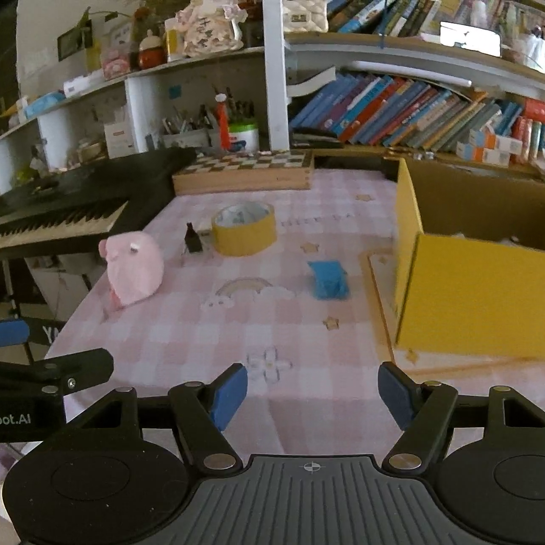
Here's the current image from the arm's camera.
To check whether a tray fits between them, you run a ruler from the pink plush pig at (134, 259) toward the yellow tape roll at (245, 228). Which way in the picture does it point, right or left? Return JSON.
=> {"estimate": "right"}
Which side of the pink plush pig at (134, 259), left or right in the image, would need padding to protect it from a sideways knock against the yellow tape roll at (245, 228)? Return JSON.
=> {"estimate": "right"}
